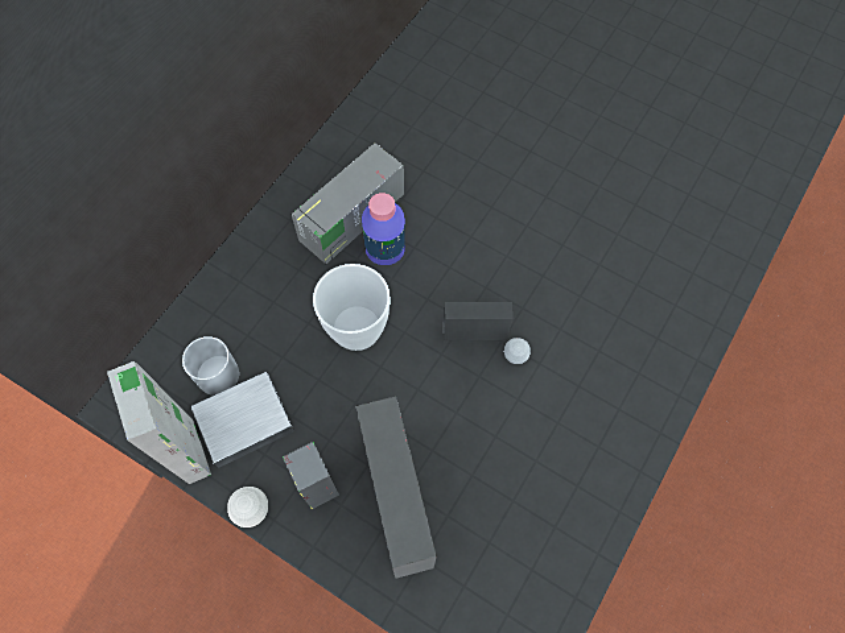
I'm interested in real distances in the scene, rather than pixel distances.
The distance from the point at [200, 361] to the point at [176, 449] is 176mm.
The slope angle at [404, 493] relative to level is 0 deg.
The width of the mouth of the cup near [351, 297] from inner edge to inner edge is 80mm.
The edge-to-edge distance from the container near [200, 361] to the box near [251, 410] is 6mm.
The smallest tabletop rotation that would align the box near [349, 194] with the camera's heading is 42 deg.
